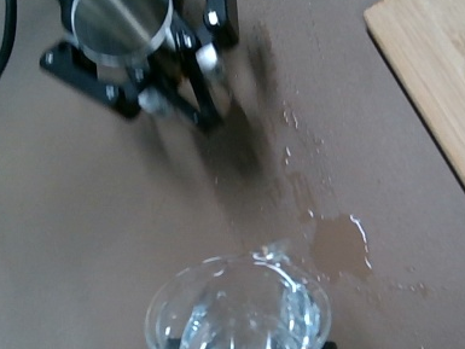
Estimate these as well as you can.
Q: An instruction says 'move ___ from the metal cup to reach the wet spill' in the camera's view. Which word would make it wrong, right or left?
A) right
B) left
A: B)
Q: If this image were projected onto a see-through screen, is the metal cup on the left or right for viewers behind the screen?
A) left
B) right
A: B)
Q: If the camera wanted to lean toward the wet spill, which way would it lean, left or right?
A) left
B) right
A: B)
